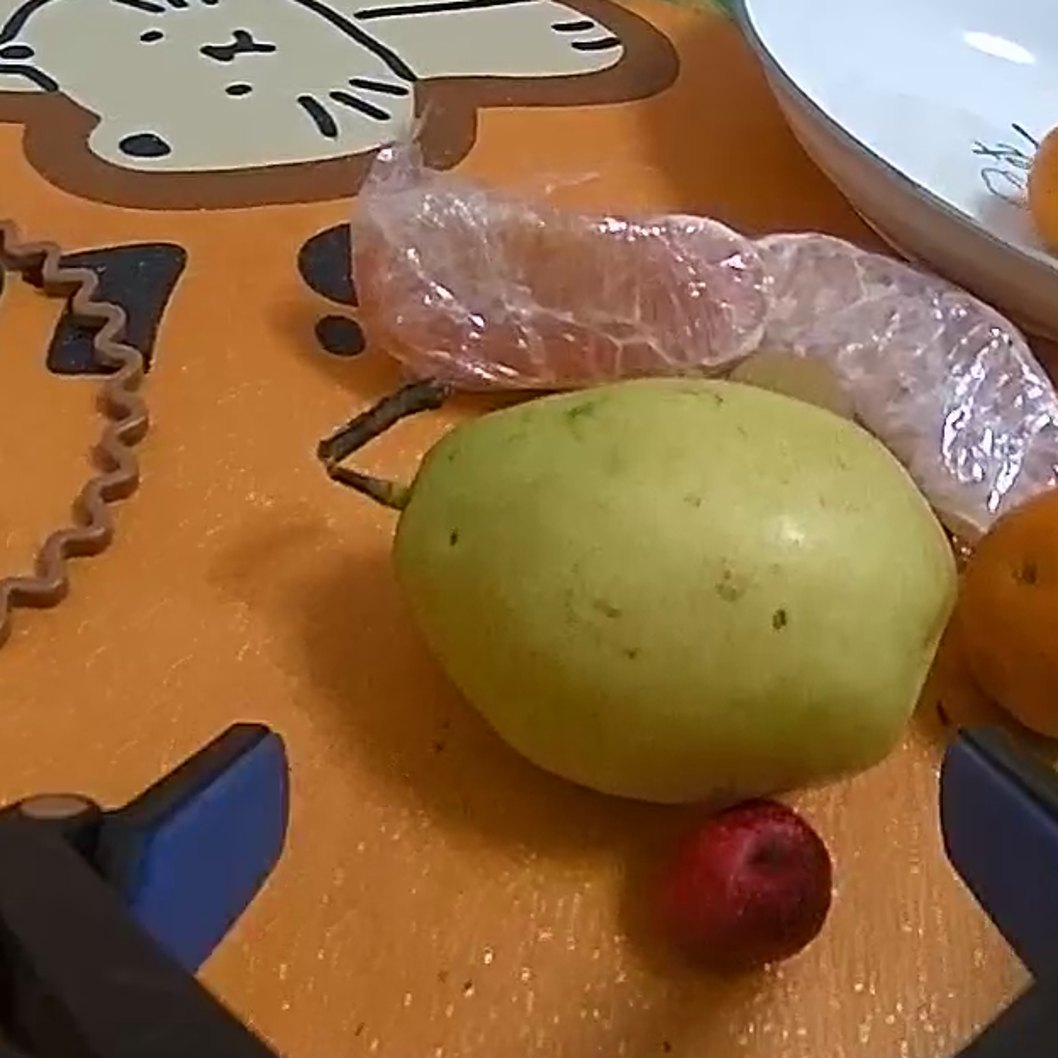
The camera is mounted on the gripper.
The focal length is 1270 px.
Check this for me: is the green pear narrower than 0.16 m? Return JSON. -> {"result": true}
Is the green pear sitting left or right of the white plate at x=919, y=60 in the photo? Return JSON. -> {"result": "left"}
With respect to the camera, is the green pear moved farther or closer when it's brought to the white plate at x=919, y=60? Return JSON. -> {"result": "farther"}
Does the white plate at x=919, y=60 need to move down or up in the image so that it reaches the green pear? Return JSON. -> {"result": "down"}
